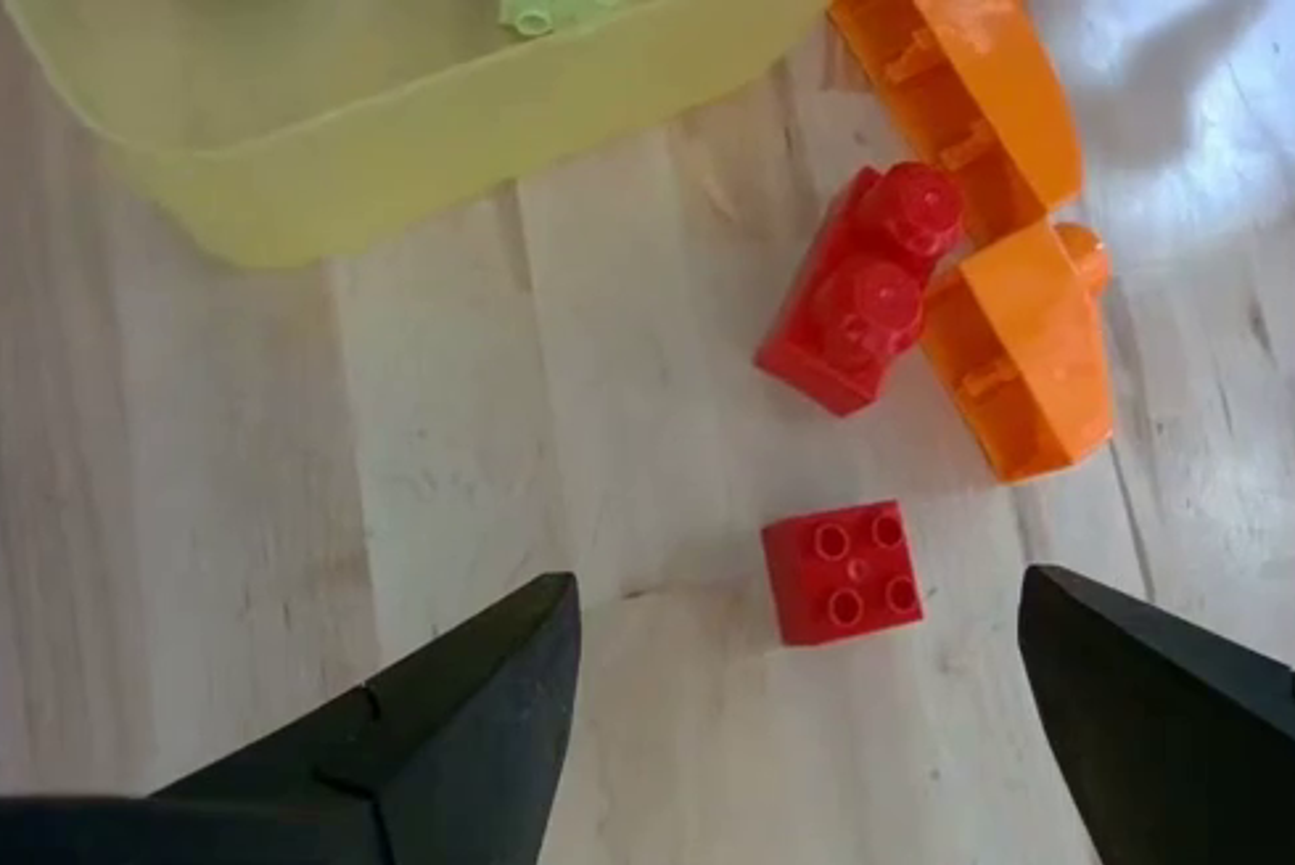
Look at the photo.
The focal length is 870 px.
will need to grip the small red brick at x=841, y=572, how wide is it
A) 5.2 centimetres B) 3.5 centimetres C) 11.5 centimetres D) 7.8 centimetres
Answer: B
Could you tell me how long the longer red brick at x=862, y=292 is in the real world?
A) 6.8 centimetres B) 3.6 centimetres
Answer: A
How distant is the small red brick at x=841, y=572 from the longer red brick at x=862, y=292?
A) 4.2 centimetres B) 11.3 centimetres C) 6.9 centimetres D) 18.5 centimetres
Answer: C
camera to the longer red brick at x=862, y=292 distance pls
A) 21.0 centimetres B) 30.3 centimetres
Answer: A
